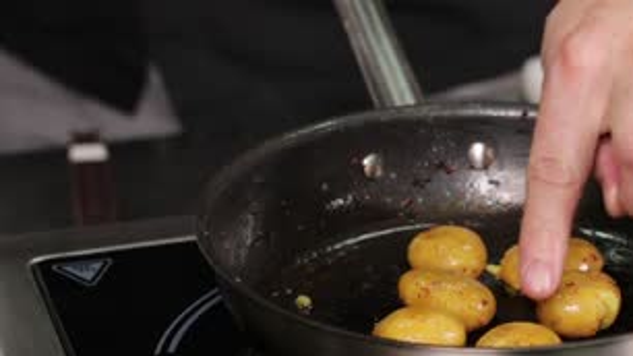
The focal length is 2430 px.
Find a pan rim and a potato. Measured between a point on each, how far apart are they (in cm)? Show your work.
Pan rim: at (447, 110), depth: about 104.0 cm
Potato: at (571, 261), depth: about 99.7 cm
Offset across the image: about 8.3 cm
Depth offset = 104.0 - 99.7 = 4.3 cm
Total distance = sqrt(offset across the image^2 + depth offset^2) = sqrt(8.3^2 + 4.3^2) = 9.3 cm
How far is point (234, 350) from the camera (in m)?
0.98
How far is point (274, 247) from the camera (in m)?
1.03
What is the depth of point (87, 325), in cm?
99.7
